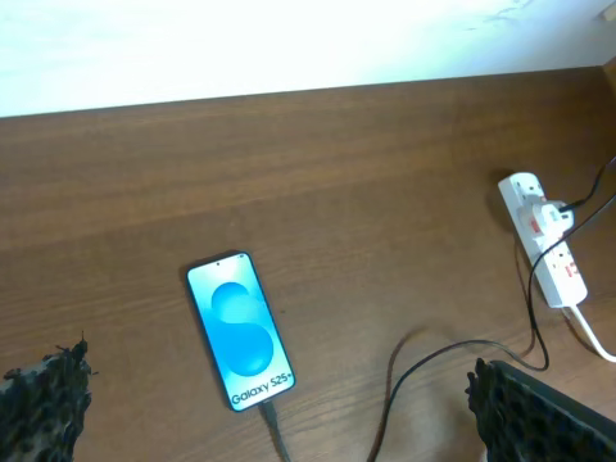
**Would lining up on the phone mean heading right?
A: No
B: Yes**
A: No

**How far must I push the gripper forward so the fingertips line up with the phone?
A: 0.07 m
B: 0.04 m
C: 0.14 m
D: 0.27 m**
D: 0.27 m

